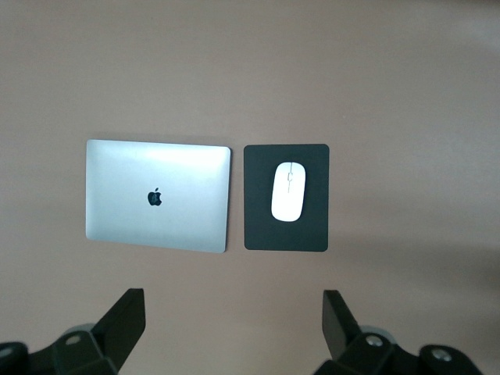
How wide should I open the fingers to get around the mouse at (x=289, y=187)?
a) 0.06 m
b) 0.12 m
a

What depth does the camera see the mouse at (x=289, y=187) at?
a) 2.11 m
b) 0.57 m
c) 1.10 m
b

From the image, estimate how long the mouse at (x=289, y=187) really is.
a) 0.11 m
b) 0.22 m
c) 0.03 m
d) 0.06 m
a

